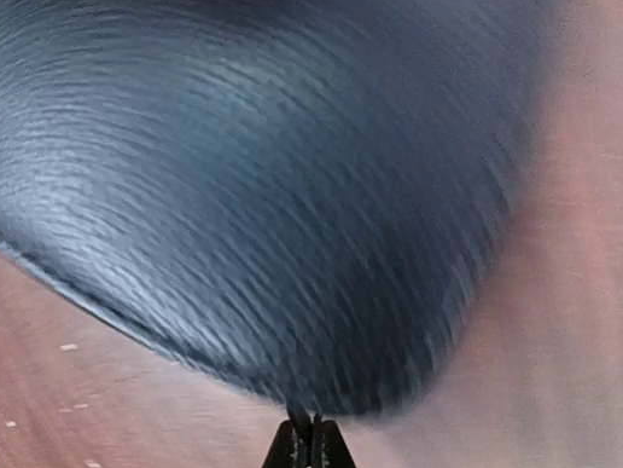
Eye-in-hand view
the surface at (184, 435)-the surface at (613, 278) closer to camera = The surface at (613, 278).
the surface at (344, 435) z distance from camera = 117 mm.
viewer distance to the surface at (54, 386) = 137 mm.
depth reading for the surface at (271, 432) = 121 mm.
true distance the surface at (184, 435) to the surface at (344, 435) = 57 mm.
the surface at (54, 386) → the surface at (613, 278) length = 200 mm.
the surface at (63, 105) depth (from camera) = 105 mm.
3D distance between the surface at (524, 331) and the surface at (63, 105) = 149 mm.
